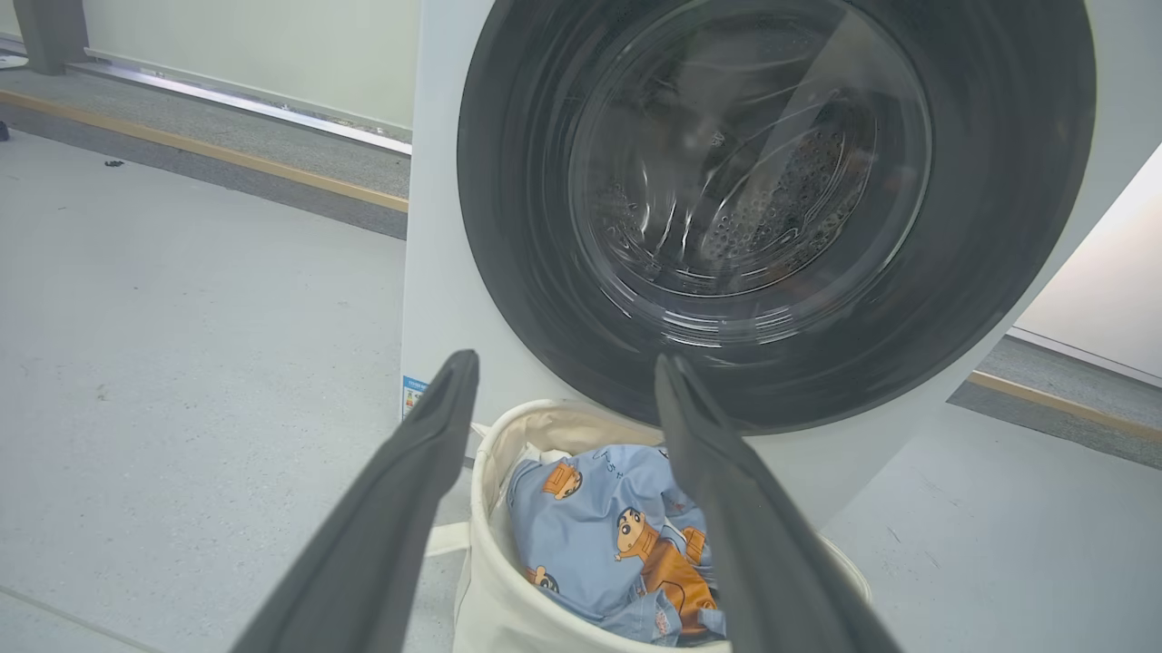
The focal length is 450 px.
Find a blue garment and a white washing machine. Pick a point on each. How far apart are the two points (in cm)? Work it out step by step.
Blue garment: at (606, 520), depth ~ 41.5 cm
White washing machine: at (776, 189), depth ~ 43.0 cm
Offset across the image ~ 35.2 cm
Depth offset = 43.0 - 41.5 = 1.5 cm
Straight-line distance = sqrt(offset across the image**2 + depth offset**2) = sqrt(35.2**2 + 1.5**2) = 35.2 cm
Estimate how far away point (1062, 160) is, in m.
0.302
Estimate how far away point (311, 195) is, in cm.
123.0
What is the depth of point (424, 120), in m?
0.412
